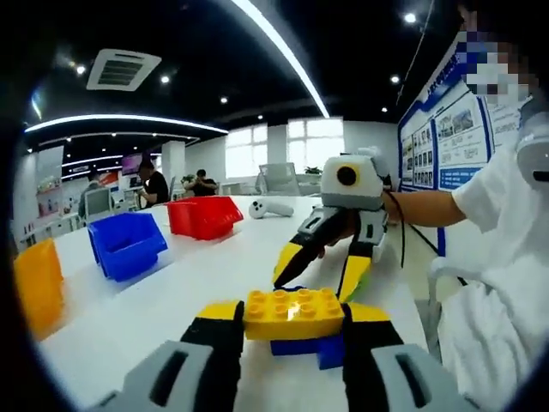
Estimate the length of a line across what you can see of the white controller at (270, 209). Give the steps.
Real size: about 13.0 cm
Edge pixels: (249, 209), (292, 209)
Size in the image = 292 - 249 = 43 px
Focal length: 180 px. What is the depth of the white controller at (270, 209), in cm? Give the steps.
Distance = focal length * real size / size in the image = 180 * 13.0 / 43 = 54.4 cm
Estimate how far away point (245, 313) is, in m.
0.10
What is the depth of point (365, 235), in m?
0.17
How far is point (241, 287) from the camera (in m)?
0.20
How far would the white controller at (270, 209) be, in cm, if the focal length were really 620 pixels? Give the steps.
Distance = focal length * real size / size in the image = 620 * 13.0 / 43 = 187.4 cm
